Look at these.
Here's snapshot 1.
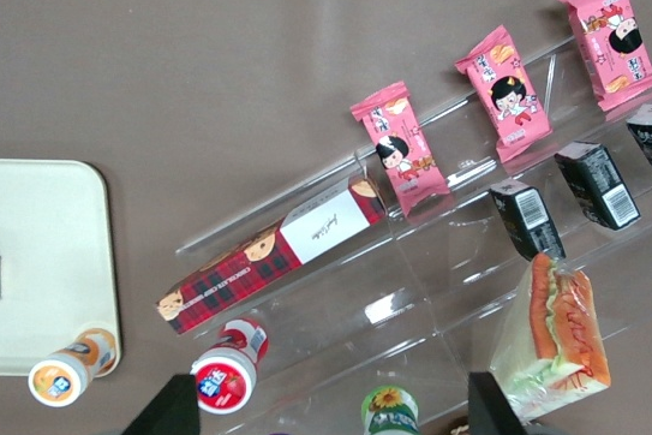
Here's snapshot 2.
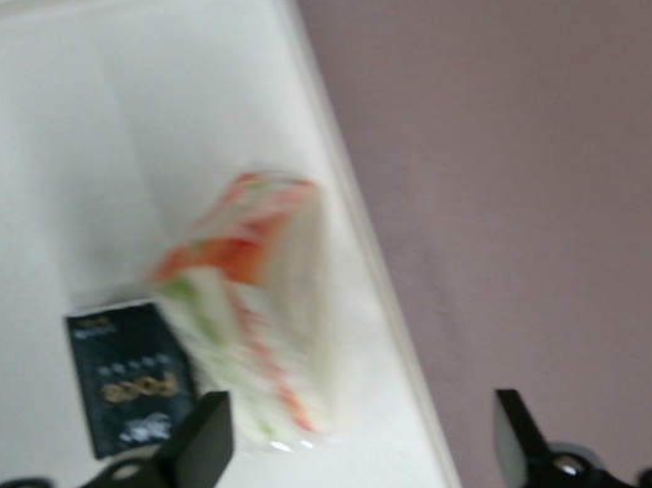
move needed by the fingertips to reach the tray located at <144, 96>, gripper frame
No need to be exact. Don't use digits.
left by one hundred thirty-one millimetres, then up by one hundred fourteen millimetres, then forward by one hundred twenty-three millimetres

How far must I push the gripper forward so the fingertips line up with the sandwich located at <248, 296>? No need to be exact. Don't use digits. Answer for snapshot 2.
forty-nine millimetres

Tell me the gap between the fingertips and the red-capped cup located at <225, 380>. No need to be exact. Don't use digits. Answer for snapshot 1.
two hundred seventy-four millimetres

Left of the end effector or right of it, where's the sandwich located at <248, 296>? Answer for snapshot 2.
left

